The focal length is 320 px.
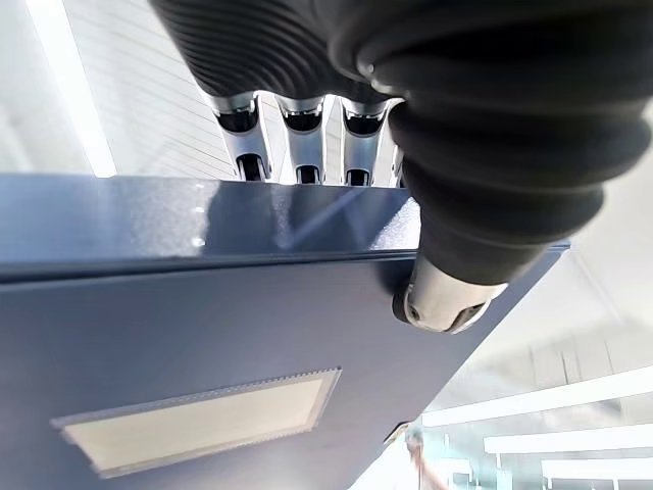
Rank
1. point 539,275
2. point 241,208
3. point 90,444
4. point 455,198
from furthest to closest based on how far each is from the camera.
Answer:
point 539,275
point 90,444
point 241,208
point 455,198

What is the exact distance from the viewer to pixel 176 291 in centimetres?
7.4

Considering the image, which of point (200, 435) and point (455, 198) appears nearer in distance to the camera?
point (455, 198)

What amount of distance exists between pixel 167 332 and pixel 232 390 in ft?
0.137

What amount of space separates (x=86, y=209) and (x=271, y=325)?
5.4 centimetres

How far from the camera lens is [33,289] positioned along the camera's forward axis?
63 millimetres

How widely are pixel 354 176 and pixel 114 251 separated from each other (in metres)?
0.111

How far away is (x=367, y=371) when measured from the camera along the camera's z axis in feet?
0.458

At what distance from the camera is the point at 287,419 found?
0.483 feet

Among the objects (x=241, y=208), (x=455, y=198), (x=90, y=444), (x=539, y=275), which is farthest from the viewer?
(x=539, y=275)

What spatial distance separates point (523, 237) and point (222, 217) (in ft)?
0.226

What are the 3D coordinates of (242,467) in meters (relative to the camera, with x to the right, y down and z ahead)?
(-0.051, 0.113, 0.177)

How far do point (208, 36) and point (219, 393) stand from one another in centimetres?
10.5

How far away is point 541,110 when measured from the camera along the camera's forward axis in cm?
4.4

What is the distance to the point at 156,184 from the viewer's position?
0.087 m

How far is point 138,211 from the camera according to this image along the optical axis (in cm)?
7.7

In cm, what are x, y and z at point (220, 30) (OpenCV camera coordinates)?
(-2.3, -4.7, 6.5)

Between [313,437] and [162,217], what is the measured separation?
15.1cm

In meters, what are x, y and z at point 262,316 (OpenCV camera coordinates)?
(-0.020, 0.015, 0.091)

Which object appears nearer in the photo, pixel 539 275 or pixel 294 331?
pixel 294 331

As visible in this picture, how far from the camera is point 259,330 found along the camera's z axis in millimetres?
95

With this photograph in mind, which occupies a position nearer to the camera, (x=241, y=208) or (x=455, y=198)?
(x=455, y=198)

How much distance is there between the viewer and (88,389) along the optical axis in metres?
0.090
